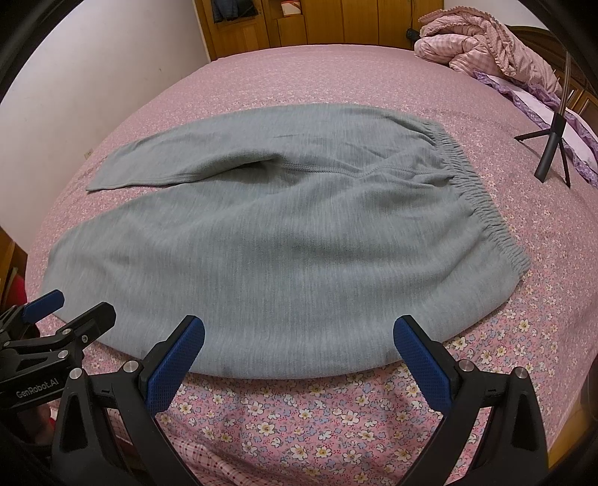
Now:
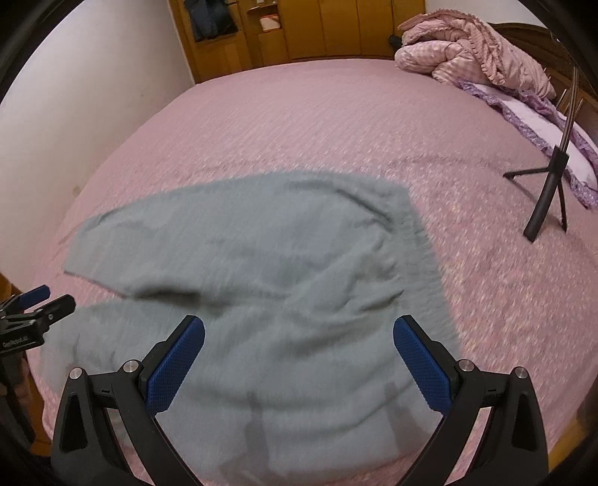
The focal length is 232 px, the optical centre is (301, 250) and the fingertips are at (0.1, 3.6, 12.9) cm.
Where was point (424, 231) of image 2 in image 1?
[459, 149]
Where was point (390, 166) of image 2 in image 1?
[424, 112]
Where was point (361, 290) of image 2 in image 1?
[422, 170]
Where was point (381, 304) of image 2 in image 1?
[439, 180]
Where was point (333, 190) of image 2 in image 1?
[382, 116]
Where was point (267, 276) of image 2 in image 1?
[341, 156]
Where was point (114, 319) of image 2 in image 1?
[157, 207]
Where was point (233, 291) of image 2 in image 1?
[313, 160]
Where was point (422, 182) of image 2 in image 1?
[450, 125]
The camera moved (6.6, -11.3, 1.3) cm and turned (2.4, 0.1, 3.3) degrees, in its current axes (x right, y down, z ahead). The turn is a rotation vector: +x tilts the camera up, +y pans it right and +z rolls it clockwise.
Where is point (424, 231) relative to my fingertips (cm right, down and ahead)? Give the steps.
Same point in image 1: (459, 149)
Lens distortion: too large to triangulate
Depth by eye ≈ 22.1 cm
Right of the camera ≈ 13.1 cm
Down from the camera ≈ -1.9 cm
From the fingertips = (right, down, depth) − fingertips = (13.1, -1.9, 22.1) − (0.1, 3.6, 12.9) = (13.0, -5.5, 9.2) cm
Is that point where the fingertips would close? no
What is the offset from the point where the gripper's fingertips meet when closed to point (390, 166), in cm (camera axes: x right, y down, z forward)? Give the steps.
Same point in image 1: (424, 112)
Lens distortion: too large to triangulate
Depth by eye ≈ 29.3 cm
Right of the camera ≈ 12.6 cm
Down from the camera ≈ -11.7 cm
From the fingertips = (right, down, depth) − fingertips = (12.6, -11.7, 29.3) − (0.1, 3.6, 12.9) = (12.5, -15.3, 16.4) cm
Is that point where the fingertips would close? no
